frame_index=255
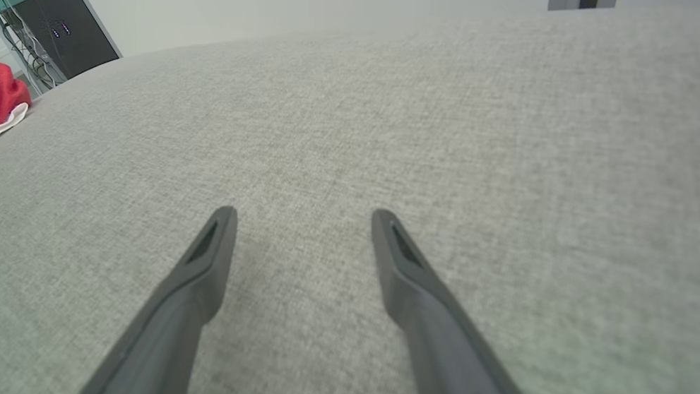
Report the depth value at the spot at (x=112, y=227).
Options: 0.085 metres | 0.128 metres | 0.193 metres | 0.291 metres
0.128 metres
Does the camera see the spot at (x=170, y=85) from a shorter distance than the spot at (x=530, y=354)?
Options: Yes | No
No
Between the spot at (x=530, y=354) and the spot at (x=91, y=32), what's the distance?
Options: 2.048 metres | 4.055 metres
2.048 metres
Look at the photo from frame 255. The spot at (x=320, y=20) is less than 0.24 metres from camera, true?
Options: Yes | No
No
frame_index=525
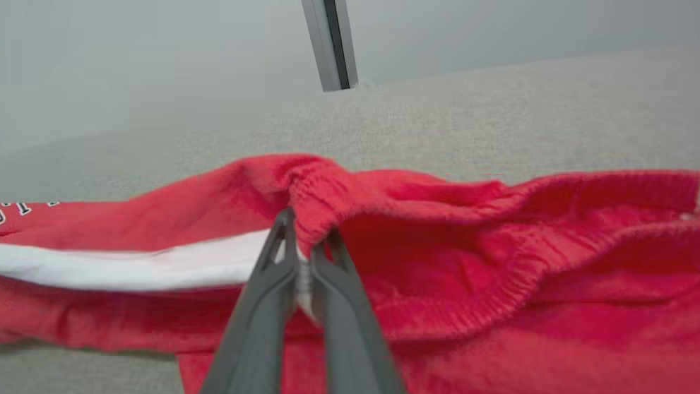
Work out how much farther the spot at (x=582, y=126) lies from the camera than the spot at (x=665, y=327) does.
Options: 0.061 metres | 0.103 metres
0.103 metres
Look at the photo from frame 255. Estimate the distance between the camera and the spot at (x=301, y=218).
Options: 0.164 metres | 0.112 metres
0.112 metres
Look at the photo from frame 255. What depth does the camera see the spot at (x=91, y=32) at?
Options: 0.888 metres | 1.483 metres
1.483 metres
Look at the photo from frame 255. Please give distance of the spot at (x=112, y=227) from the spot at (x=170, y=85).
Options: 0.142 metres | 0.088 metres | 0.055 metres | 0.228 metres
0.142 metres
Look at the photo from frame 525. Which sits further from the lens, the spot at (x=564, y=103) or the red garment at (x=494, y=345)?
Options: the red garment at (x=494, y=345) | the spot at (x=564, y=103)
the spot at (x=564, y=103)
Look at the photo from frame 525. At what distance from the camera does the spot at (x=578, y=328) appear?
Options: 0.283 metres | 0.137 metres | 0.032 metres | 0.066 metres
0.137 metres
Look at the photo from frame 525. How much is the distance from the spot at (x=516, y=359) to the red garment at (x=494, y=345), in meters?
0.008 metres
